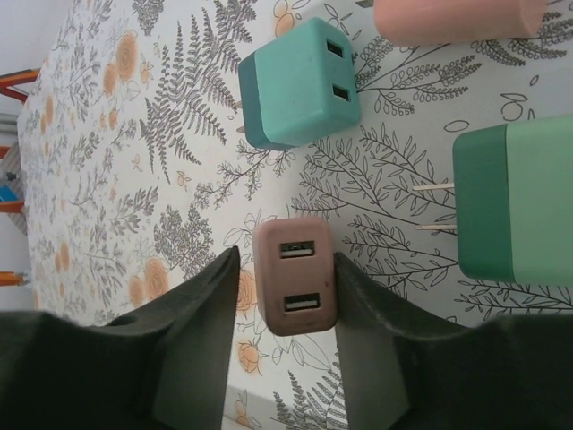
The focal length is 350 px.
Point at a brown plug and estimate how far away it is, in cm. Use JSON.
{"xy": [295, 287], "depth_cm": 12.3}
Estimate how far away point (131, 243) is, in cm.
31.2
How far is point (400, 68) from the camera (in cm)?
13.3
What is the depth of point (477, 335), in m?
0.040
